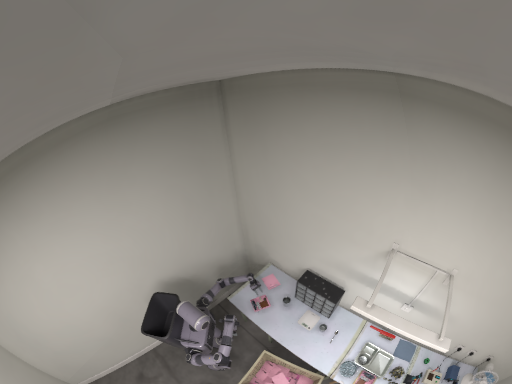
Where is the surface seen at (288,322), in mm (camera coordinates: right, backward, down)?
(288, -1469, 1155)

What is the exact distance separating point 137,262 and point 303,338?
156.4cm

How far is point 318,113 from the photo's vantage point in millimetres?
1015

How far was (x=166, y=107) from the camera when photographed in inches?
49.13

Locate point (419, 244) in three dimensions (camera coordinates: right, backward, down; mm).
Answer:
(941, -835, 302)

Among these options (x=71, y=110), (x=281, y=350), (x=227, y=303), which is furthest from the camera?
(x=227, y=303)

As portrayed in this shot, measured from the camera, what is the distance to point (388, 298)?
1120mm

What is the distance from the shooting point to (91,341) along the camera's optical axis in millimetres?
1119

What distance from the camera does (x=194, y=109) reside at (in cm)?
141.4

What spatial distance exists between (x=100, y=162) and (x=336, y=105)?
1.491 meters

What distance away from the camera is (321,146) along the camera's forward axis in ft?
3.611

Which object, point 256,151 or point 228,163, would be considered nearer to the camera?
point 256,151

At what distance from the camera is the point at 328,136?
103.7 centimetres

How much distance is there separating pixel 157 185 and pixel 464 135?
191.0 centimetres

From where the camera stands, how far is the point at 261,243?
2114mm

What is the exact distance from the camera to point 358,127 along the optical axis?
883 mm

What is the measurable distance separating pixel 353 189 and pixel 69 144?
1786 mm

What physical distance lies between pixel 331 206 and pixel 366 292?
2.668ft

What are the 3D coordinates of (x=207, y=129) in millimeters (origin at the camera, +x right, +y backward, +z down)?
(-406, -1563, -523)

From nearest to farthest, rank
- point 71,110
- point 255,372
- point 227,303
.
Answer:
point 71,110, point 255,372, point 227,303

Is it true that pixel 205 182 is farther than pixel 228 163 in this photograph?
No

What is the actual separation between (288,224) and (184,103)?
1290 mm

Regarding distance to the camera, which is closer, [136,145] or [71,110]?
[71,110]
